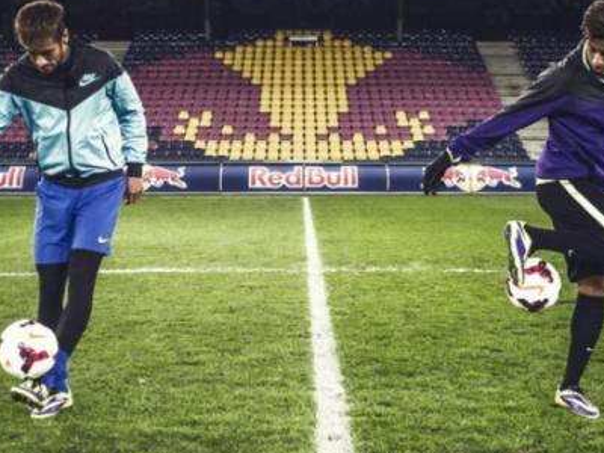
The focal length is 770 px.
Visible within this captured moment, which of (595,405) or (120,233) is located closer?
(595,405)

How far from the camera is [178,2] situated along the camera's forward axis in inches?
1134

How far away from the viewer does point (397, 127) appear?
23854 mm

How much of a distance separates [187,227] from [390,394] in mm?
8379

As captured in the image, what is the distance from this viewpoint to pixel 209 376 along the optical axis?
4432 mm

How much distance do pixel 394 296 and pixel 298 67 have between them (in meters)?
21.3

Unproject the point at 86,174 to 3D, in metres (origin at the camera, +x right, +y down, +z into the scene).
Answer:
(-1.07, -0.26, 3.86)

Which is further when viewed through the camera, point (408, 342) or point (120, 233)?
point (120, 233)

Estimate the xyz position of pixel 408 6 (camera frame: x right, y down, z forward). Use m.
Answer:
(4.00, -8.25, 28.84)

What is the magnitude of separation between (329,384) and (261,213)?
396 inches

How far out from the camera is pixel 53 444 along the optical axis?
3436 millimetres

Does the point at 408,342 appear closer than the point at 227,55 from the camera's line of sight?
Yes

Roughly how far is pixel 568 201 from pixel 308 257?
511 centimetres

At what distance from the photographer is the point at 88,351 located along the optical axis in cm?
500

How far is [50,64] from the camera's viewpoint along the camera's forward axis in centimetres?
368

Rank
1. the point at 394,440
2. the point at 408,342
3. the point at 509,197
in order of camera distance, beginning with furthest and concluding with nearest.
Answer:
the point at 509,197 → the point at 408,342 → the point at 394,440

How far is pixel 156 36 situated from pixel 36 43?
86.1 ft

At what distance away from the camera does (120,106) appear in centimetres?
400

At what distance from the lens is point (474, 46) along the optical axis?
28.4 metres

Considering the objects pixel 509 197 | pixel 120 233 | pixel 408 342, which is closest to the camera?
pixel 408 342

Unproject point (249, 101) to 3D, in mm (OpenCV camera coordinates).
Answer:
(-1688, -4043, 25060)

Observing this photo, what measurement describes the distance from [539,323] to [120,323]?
3090mm

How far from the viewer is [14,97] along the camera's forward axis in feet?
12.5
